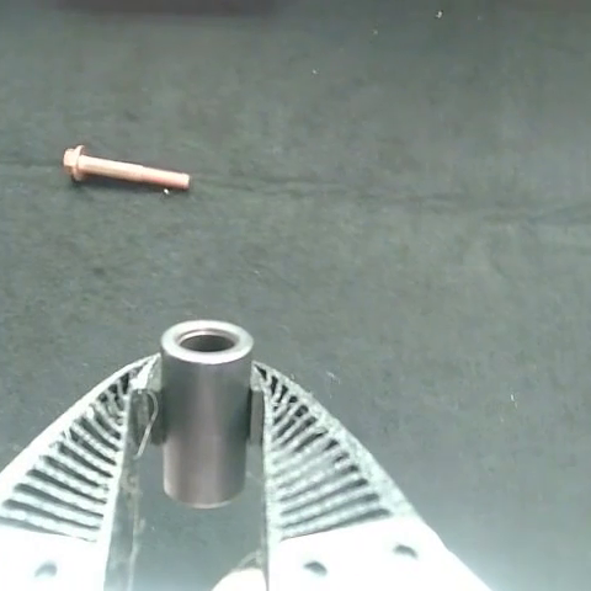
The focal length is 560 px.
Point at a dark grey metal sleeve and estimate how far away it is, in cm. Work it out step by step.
Location: (207, 425)
Edge pixels: (207, 320), (207, 507)
Span in pixels = 507 - 320 = 187 px
True span: about 4.3 cm
Distance from the camera = focal length * true span / span in pixels = 560 * 4.3 / 187 = 12.9 cm
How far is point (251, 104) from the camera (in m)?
0.367
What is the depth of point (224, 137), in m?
0.361
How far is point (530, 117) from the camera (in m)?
0.339
